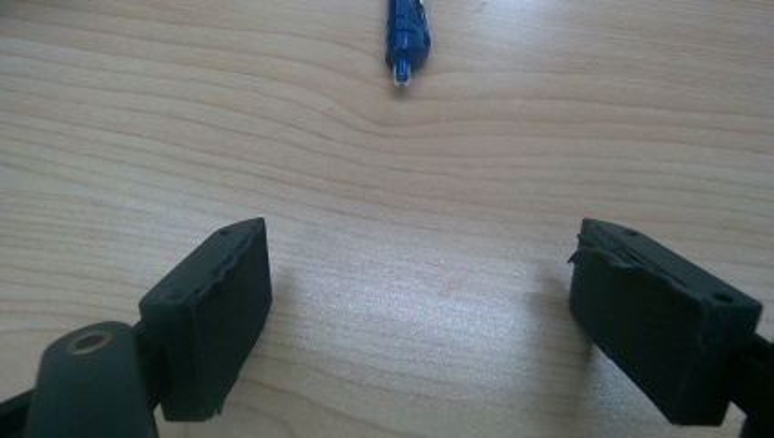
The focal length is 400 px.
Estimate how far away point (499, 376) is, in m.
0.096
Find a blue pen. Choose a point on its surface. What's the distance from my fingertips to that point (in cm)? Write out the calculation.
Where the fingertips would meet: pixel (417, 241), depth ≈ 11.2 cm
Blue pen: pixel (407, 20), depth ≈ 14.5 cm
Ahead = object depth - fingertip depth = 14.5 - 11.2 = 3.3 cm
Right of the fingertips ≈ -0.1 cm
Down from the fingertips ≈ -7.9 cm
Total distance = sqrt(ahead^2 + right^2 + down^2) = sqrt(3.3^2 + (-0.1)^2 + (-7.9)^2) = 8.6 cm
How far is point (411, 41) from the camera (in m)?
0.140
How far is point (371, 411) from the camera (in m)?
0.092
